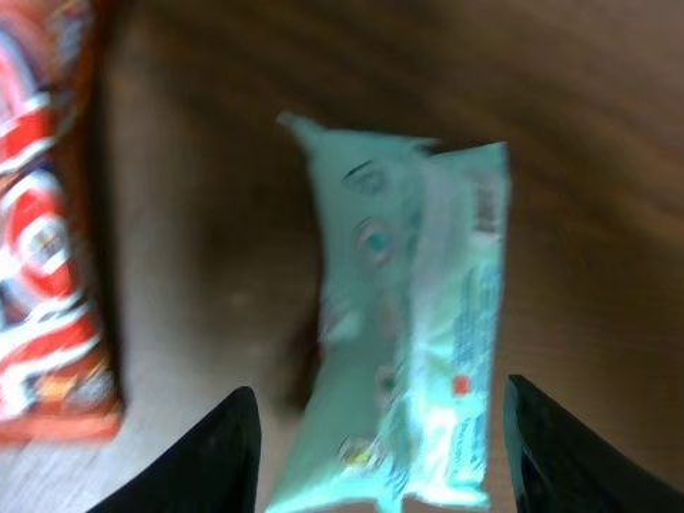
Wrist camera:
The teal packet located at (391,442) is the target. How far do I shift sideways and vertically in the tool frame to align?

6mm to the right; 23mm down

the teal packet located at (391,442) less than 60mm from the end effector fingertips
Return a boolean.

True

